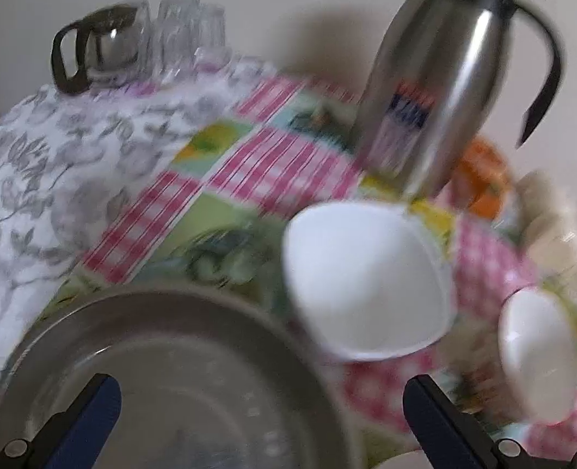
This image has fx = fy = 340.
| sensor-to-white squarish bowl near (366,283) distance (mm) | 265 |
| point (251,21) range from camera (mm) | 456 |
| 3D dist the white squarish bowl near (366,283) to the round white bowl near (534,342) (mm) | 179 |
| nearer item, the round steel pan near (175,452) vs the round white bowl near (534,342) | round steel pan |
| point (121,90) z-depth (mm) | 383 |
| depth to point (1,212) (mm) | 247 |
